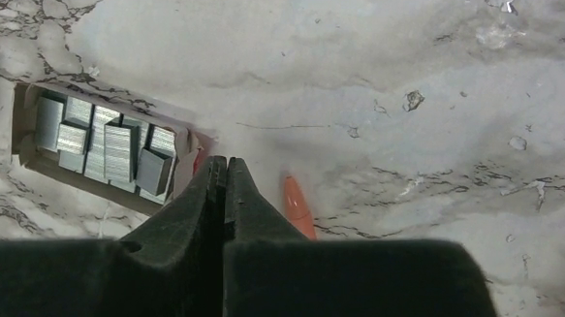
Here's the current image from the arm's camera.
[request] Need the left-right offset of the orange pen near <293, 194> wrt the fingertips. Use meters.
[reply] Looks like 0.026m right.
